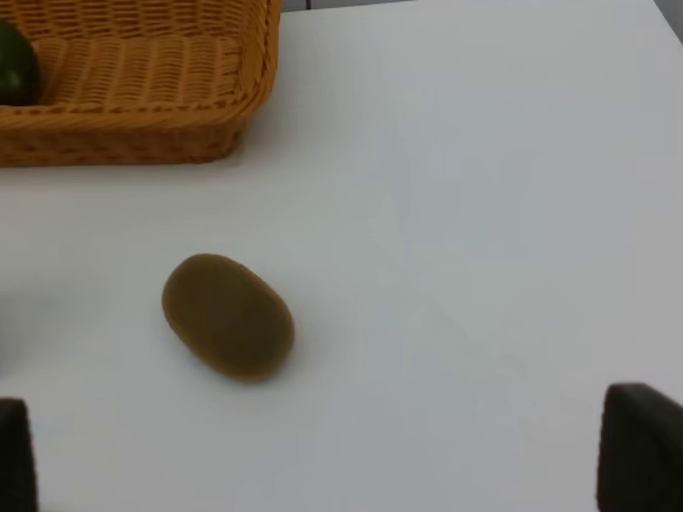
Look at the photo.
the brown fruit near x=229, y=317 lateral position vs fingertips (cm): left by 3.3
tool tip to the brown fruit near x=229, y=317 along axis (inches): 10.8
